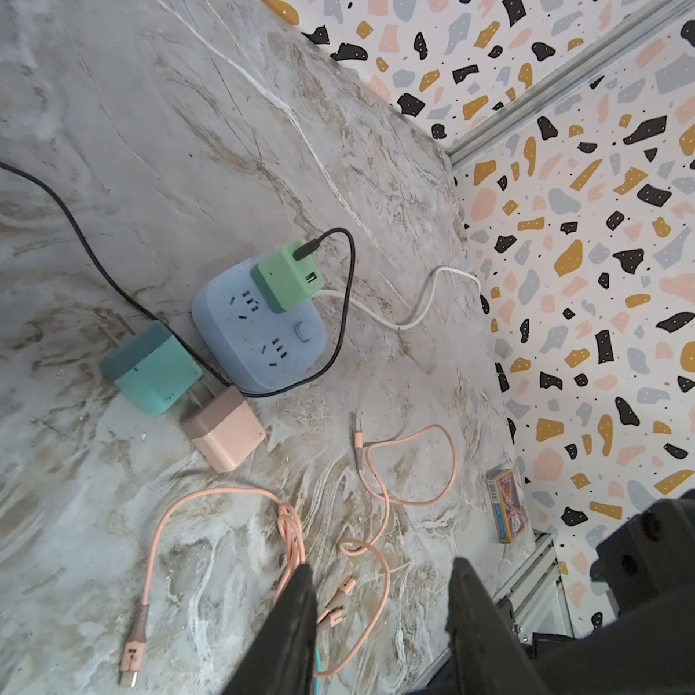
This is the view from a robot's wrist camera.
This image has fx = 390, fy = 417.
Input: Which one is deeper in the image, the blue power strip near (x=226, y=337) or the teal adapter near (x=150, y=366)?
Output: The blue power strip
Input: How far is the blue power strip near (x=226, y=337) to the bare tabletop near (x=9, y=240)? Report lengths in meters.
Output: 0.130 meters
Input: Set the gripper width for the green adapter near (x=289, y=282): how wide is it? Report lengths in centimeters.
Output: 4.9 centimeters
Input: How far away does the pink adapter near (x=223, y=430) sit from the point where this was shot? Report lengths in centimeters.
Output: 27.2 centimeters
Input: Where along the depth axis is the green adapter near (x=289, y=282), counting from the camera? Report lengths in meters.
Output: 0.297 meters
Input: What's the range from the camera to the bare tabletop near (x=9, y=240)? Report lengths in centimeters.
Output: 22.9 centimeters
